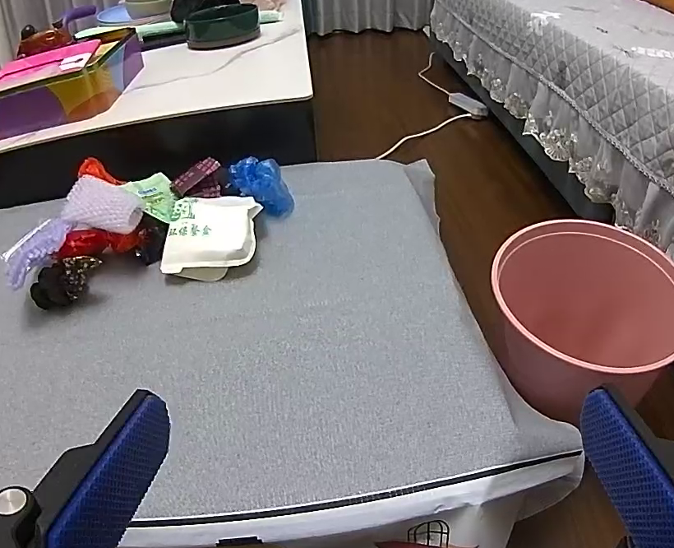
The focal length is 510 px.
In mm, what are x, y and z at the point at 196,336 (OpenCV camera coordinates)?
(-129, 58, 450)

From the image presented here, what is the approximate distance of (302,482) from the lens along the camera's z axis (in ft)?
1.110

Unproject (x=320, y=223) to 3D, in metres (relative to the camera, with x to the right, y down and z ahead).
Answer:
(-0.018, -0.057, 0.568)

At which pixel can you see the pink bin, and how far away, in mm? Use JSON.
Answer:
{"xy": [593, 300], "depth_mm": 635}

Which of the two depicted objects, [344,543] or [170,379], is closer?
[344,543]

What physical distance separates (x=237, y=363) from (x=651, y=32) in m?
1.085

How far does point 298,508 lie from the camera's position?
1.061 feet

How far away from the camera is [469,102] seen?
1483 mm

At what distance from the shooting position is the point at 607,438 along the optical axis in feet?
0.313

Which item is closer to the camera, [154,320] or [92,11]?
[154,320]

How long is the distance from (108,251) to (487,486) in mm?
474

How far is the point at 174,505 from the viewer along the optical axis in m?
0.325

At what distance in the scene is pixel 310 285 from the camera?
0.493 metres

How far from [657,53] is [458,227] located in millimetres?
555

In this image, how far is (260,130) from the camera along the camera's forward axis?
0.628 meters

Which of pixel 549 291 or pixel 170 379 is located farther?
pixel 549 291

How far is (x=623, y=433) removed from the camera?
0.089 metres

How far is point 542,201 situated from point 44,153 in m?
1.019
